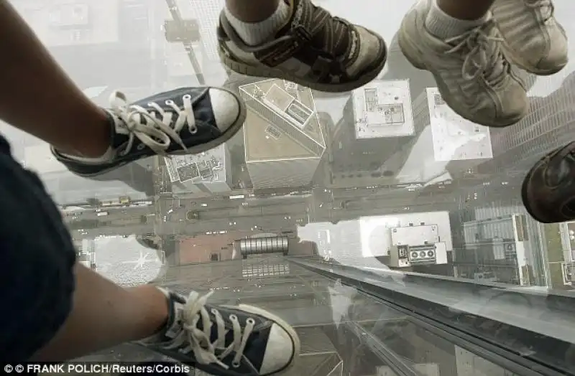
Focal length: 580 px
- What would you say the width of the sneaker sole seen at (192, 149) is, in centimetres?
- 9.2 cm
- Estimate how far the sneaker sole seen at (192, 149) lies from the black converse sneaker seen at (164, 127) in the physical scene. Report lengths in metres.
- 0.061 m
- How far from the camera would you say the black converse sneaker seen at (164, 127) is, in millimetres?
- 716 mm
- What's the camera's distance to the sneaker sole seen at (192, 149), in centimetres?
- 76.6 cm
